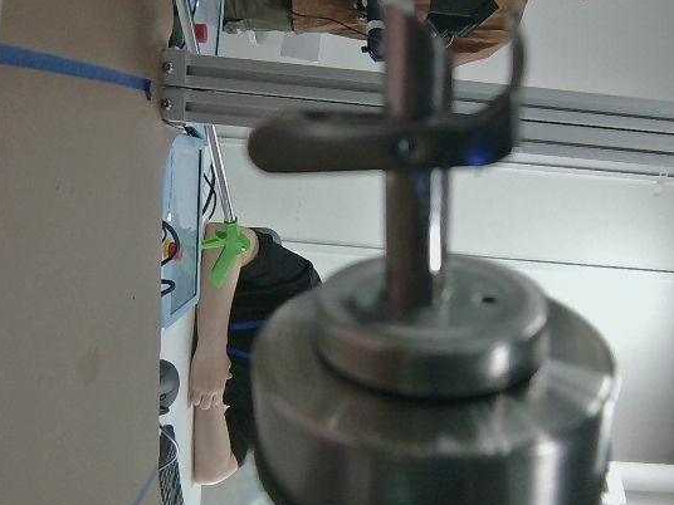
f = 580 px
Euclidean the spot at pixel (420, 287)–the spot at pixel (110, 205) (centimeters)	36.5
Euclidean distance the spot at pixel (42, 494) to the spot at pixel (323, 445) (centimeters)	33.3
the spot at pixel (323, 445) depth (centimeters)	13.0
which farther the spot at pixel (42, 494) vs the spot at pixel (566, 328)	spot at pixel (42, 494)
